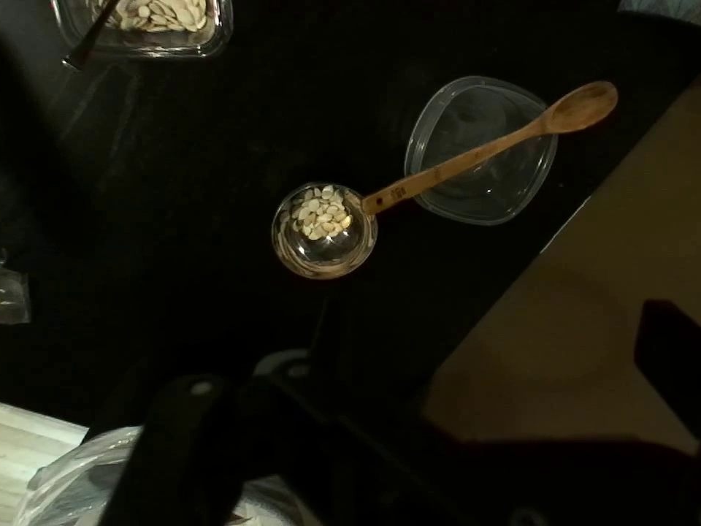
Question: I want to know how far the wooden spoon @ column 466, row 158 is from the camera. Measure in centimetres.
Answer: 56.8 cm.

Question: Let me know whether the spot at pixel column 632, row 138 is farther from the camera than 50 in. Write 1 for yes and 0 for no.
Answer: 0

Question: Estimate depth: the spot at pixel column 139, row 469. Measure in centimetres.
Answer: 8.9 cm.

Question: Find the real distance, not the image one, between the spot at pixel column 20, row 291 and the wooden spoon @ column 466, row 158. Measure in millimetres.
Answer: 536 mm.

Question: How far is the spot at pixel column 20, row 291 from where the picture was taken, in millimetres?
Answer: 657 mm.

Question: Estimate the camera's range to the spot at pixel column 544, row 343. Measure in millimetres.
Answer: 701 mm.

